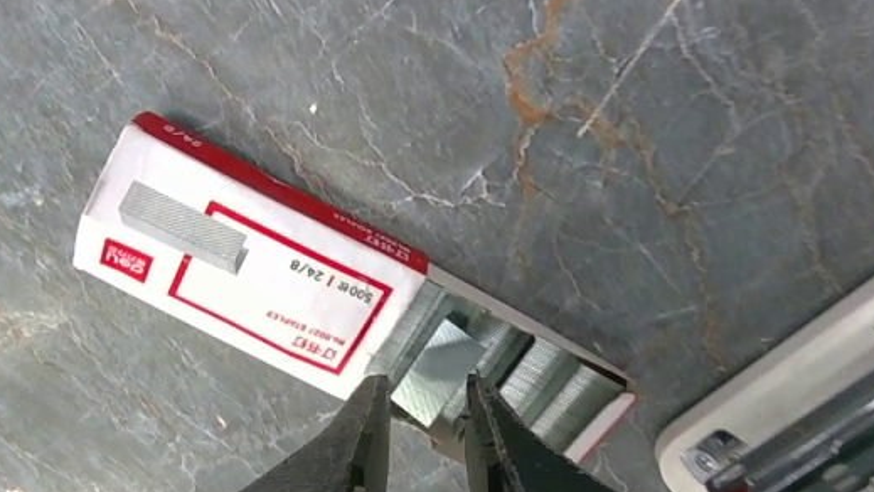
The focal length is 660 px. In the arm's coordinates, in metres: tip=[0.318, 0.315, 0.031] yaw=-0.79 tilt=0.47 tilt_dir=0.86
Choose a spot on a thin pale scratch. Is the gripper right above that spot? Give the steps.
Thin pale scratch: pixel (664, 19)
Going straight down, the gripper lands at: (426, 368)
Gap right in the picture: about 0.048 m
Gap up in the picture: about 0.077 m
Picture right, in the arm's axes = (cos(yaw), sin(yaw)) = (cos(-0.79), sin(-0.79)) = (0.704, -0.710)
Picture up, in the arm's axes = (-sin(yaw), cos(yaw)) = (0.710, 0.704)
Move = gap right * picture right + gap up * picture up = 0.048 * (0.704, -0.710) + 0.077 * (0.710, 0.704) = (0.088, 0.020) m
New position = tip + move = (0.318, 0.315) + (0.088, 0.020) = (0.406, 0.335) m
Distance to move = sqrt(0.088^2 + 0.020^2) = 0.090 m
Lined up (within 0.02 m)? 0.090 >= 0.02, so no
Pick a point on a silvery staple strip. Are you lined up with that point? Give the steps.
Silvery staple strip: pixel (152, 213)
Going straight down, the gripper lands at: (426, 368)
Gap right in the picture: about -0.055 m
Gap up in the picture: about 0.041 m
Picture right, in the arm's axes = (cos(yaw), sin(yaw)) = (cos(-0.79), sin(-0.79)) = (0.704, -0.710)
Picture up, in the arm's axes = (-sin(yaw), cos(yaw)) = (0.710, 0.704)
Move = gap right * picture right + gap up * picture up = -0.055 * (0.704, -0.710) + 0.041 * (0.710, 0.704) = (-0.010, 0.068) m
New position = tip + move = (0.318, 0.315) + (-0.010, 0.068) = (0.308, 0.383) m
Distance to move = sqrt((-0.010)^2 + 0.068^2) = 0.069 m
Lined up (within 0.02 m)? 0.069 >= 0.02, so no
